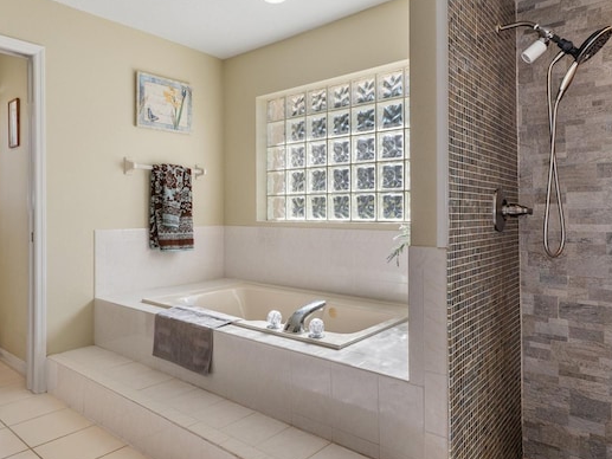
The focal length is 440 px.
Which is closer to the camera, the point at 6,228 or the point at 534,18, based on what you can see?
the point at 534,18

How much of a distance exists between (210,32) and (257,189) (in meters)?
1.24

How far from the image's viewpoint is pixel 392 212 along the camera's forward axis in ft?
9.58

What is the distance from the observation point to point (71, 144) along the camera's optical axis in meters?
2.81

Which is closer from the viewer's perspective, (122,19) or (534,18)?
(534,18)

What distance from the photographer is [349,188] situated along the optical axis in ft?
10.3

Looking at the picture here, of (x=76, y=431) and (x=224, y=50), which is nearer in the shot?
(x=76, y=431)

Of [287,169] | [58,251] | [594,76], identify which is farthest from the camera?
[287,169]

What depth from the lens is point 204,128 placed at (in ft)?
12.0

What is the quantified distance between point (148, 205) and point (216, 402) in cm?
176

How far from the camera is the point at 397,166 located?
9.53ft

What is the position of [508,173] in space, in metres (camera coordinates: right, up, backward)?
(0.92, 0.26, -2.06)

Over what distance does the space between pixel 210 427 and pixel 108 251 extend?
171 centimetres

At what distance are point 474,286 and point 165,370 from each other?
5.56 ft

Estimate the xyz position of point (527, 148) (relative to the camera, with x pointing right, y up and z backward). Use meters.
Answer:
(1.05, 0.39, -2.14)

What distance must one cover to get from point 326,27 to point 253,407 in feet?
8.37

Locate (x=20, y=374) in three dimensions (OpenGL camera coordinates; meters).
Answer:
(-2.00, -1.02, -2.99)

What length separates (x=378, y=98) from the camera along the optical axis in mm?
2968

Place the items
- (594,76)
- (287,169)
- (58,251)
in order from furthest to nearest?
(287,169), (58,251), (594,76)

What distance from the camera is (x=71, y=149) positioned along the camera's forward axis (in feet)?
9.24

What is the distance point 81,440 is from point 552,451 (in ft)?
7.34

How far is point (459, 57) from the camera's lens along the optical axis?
160 centimetres

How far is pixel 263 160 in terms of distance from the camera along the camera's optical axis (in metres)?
3.64
